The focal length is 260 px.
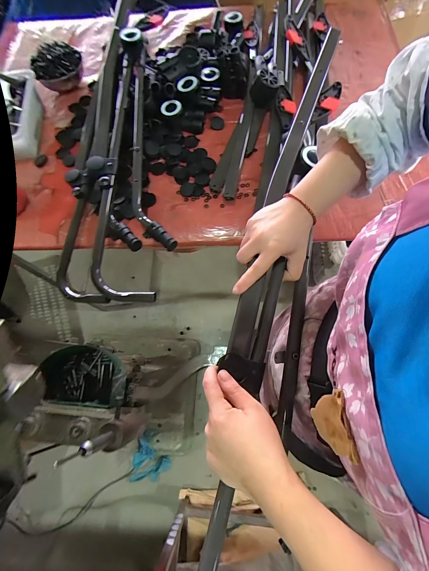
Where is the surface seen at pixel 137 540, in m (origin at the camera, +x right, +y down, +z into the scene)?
(-0.310, 1.033, 1.054)

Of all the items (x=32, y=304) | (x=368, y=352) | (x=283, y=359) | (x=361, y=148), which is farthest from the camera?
(x=32, y=304)

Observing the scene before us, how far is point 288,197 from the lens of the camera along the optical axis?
14.51 inches

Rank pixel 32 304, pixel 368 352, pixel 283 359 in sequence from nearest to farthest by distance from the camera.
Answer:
pixel 368 352 < pixel 283 359 < pixel 32 304

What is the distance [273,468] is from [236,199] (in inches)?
19.67

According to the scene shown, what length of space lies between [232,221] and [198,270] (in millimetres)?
815

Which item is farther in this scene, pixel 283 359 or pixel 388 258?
pixel 283 359

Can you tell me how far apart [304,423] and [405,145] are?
14.42 inches

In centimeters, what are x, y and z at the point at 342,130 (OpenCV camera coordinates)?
(15.2, -18.4, 31.0)

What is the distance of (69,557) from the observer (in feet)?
3.468

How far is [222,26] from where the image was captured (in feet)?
2.442

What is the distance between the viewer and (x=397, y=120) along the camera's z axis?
0.298m

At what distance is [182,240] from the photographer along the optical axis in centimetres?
56.5

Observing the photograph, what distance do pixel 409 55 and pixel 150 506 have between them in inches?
60.09

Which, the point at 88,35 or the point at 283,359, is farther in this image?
the point at 88,35

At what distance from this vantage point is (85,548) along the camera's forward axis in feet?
3.479

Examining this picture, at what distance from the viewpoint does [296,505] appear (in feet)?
0.758

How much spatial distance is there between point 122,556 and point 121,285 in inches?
45.15

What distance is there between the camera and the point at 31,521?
3.649 feet

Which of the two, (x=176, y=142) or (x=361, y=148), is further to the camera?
(x=176, y=142)

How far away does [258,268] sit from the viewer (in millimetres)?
353

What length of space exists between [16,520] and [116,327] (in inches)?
34.83

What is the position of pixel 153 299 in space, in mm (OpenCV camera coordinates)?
(-111, 25, 476)
